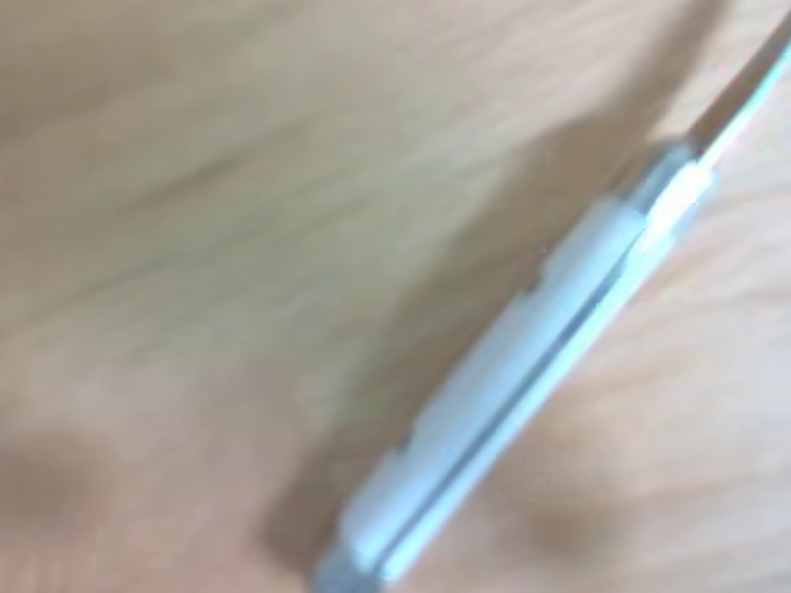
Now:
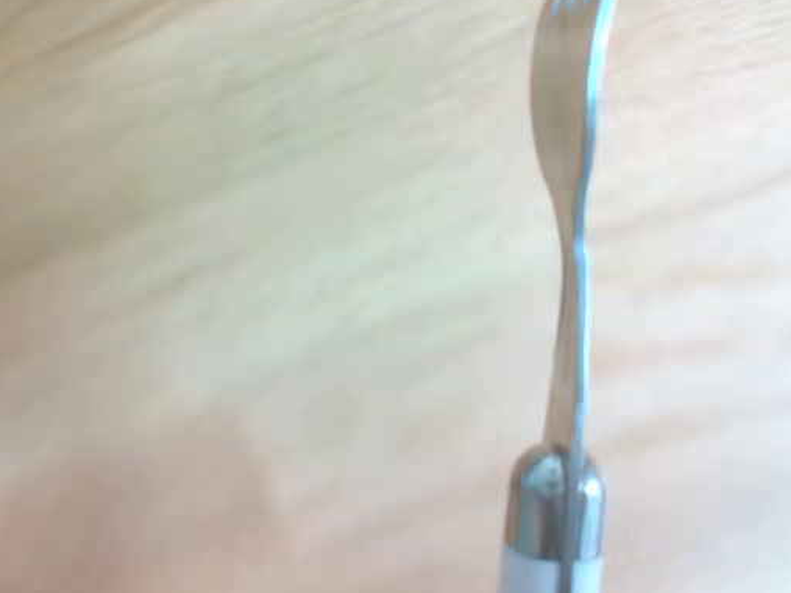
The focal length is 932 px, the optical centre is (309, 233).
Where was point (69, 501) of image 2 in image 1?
[17, 554]
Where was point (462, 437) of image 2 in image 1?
[599, 473]
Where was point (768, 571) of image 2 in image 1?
out of view
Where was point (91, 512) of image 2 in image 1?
[49, 570]
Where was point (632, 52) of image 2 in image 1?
out of view
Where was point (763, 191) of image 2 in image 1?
out of view
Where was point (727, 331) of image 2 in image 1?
out of view
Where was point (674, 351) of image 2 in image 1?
out of view
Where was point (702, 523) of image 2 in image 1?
out of view
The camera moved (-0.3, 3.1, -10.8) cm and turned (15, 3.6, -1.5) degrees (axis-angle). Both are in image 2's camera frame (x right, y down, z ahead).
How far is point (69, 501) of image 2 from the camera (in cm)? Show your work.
Match in image 1: (17, 554)
Lens distortion: small
Without the rotation = (17, 554) rotated by (-15, -3.6, 1.5) degrees = (-109, 864)
Disparity in y = 864 − 501 = 363 px
Pixels from centre = 864 − 233 = 631 px
Depth = (focal length × move down − pixels from centre × move ahead) ÷ disparity = (932 × 3.1 − 631 × (-10.8)) ÷ 363 = (2889.2 − (-6814.8)) ÷ 363 = 9704 ÷ 363 = 26.7 cm
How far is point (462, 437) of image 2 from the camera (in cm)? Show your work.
Match in image 1: (599, 473)
Lens distortion: small
Without the rotation = (599, 473) rotated by (-15, -3.6, 1.5) degrees = (554, 759)
Disparity in y = 759 − 437 = 322 px
Pixels from centre = 759 − 233 = 526 px
Depth = (focal length × move down − pixels from centre × move ahead) ÷ disparity = (932 × 3.1 − 526 × (-10.8)) ÷ 322 = (2889.2 − (-5680.8)) ÷ 322 = 8570 ÷ 322 = 26.6 cm
